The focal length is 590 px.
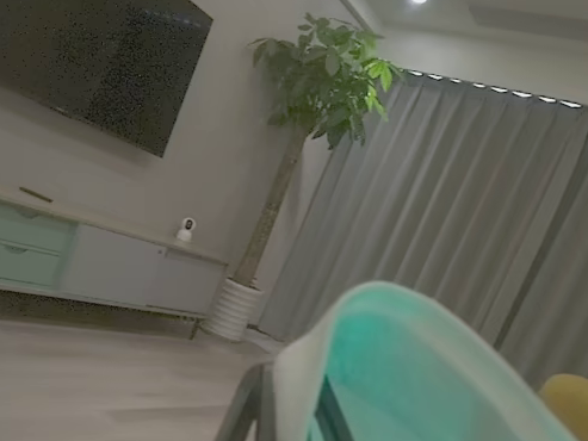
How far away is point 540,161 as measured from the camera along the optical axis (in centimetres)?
361.5

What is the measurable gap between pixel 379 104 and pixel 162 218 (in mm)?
1412

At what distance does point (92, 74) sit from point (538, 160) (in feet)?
8.257

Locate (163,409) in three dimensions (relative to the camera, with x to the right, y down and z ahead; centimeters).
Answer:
(-47.5, 68.3, 204.8)

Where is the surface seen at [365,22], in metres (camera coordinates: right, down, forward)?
(0.469, -1.287, 4.221)

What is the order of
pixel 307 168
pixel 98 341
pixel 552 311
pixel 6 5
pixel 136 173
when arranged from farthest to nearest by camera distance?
pixel 307 168 > pixel 552 311 > pixel 136 173 > pixel 98 341 > pixel 6 5

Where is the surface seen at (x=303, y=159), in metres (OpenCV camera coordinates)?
(0.059, -0.388, 4.019)

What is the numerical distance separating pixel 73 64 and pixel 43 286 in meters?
0.915

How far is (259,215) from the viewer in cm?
386.7

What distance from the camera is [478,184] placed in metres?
3.767

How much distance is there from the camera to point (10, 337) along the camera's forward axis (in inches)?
83.91

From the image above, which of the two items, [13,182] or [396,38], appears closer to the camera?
[13,182]

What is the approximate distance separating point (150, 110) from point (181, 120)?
0.299 metres

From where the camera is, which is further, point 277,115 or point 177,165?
point 277,115

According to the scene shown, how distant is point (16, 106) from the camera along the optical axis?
2463 millimetres

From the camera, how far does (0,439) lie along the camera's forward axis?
4.615ft

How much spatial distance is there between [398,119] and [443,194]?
0.636m

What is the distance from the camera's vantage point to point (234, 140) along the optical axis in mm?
3529

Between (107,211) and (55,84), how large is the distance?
2.241 feet

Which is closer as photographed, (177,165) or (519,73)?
(177,165)

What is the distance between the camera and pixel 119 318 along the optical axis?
3.049 m

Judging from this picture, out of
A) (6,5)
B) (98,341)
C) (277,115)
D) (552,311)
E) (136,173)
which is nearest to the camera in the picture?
(6,5)

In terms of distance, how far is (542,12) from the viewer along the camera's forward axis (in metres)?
3.469
